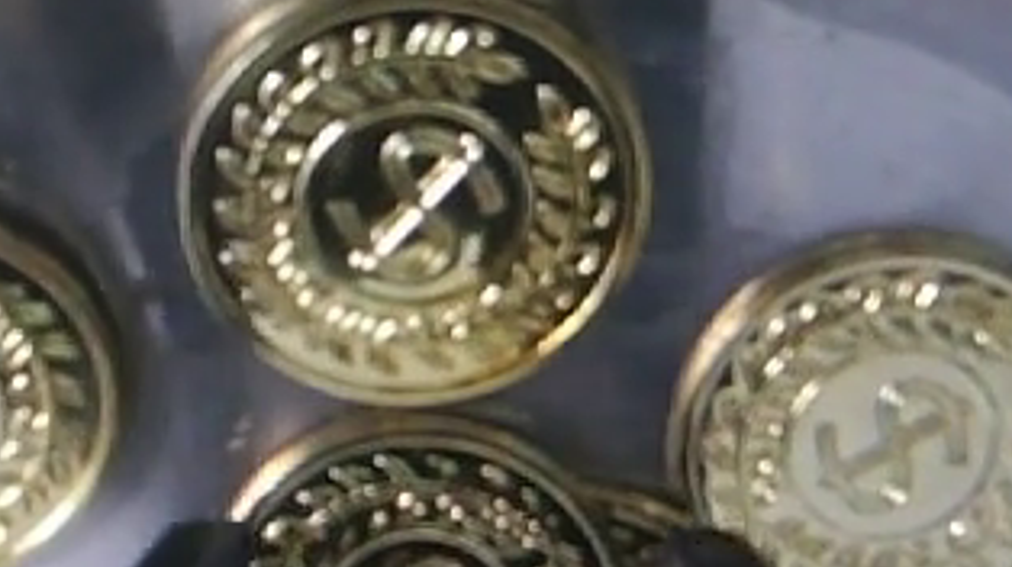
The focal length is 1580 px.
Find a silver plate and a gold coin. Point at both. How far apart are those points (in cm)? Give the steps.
Silver plate: pixel (881, 17), depth ≈ 11.7 cm
Gold coin: pixel (414, 175), depth ≈ 11.7 cm
Difference in the image plane ≈ 3.6 cm
Depth difference = 11.7 - 11.7 = 0.0 cm
Total distance = sqrt(difference in the image plane^2 + depth difference^2) = sqrt(3.6^2 + 0.0^2) = 3.6 cm
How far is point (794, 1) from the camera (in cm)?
11.6
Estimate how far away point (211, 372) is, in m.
0.124
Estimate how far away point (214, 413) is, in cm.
12.5
